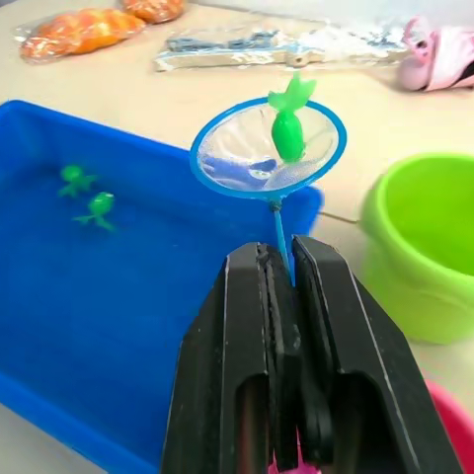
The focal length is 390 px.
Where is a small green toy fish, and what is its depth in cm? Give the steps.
Pixel: (100, 206)
Edges: (94, 220), (102, 192)
Span in the image = sqrt((102 - 94)^2 + (220 - 192)^2) = 29 px
True span ≈ 2.6 cm
Distance from the camera = focal length * true span / span in the image = 390 * 2.6 / 29 = 35.0 cm
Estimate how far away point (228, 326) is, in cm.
6.3
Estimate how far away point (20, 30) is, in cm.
63.4
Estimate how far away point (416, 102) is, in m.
0.480
